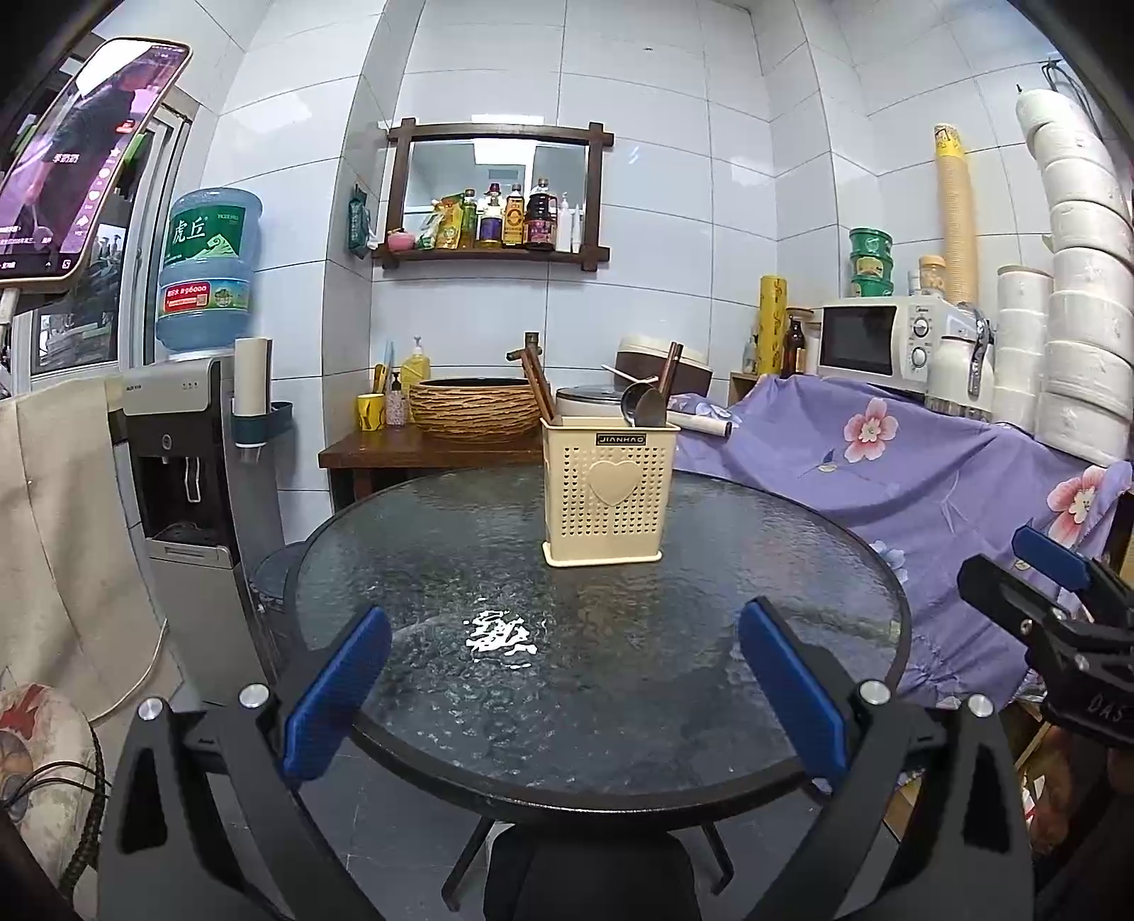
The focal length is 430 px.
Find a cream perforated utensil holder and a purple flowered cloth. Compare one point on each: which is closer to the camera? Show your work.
Cream perforated utensil holder: at (608, 471), depth ≈ 44.7 cm
Purple flowered cloth: at (935, 490), depth ≈ 60.4 cm
Compare the depths: 44.7 < 60.4
Closer to the camera: cream perforated utensil holder
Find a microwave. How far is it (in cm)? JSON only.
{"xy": [872, 340], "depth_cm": 91.4}
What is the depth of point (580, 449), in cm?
43.6
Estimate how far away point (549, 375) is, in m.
1.438
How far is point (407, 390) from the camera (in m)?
1.287
